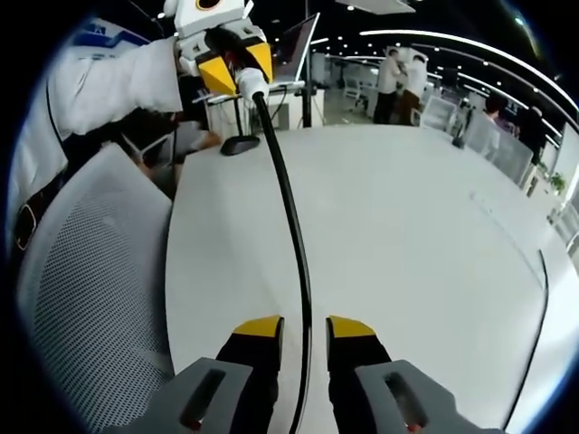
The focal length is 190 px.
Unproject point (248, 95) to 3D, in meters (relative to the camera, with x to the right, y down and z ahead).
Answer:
(-0.032, -0.087, 0.104)

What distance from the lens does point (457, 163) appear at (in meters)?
0.430

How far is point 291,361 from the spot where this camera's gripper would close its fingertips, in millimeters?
54

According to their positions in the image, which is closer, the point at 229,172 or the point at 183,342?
the point at 183,342

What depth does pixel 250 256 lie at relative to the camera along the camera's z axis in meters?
0.213

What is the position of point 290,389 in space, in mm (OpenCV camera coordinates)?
(-5, 134, 114)

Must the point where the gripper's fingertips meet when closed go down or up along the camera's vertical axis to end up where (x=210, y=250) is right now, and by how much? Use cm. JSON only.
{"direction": "up", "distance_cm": 3.1}

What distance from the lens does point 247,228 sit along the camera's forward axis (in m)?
0.245

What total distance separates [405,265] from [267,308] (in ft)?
0.528

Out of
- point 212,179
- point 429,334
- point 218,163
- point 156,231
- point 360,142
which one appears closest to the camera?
point 429,334

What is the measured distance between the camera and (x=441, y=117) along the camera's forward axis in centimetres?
173.3

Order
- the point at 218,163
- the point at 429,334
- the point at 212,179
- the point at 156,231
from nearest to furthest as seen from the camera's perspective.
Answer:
the point at 429,334 → the point at 156,231 → the point at 212,179 → the point at 218,163

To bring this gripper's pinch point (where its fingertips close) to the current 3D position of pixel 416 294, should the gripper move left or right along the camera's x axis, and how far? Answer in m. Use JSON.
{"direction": "right", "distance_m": 0.125}

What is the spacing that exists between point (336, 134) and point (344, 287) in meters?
0.457

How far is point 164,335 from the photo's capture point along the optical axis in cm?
15.7

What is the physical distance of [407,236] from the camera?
22.8 cm

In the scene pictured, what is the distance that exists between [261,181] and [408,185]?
0.890ft

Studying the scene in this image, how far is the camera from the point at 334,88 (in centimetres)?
405.3

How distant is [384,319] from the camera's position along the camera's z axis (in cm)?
15.4

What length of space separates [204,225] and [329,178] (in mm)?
219

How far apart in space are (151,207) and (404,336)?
0.381m

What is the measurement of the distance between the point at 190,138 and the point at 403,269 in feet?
5.035

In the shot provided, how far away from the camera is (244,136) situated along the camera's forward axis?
42.7 centimetres

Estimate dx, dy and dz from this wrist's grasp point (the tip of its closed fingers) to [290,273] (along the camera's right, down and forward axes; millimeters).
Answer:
(-10, -11, 71)

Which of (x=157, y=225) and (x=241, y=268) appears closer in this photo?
(x=241, y=268)

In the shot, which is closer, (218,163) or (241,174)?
(241,174)

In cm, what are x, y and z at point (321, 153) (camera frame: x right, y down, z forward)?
(5.5, -15.8, 40.0)
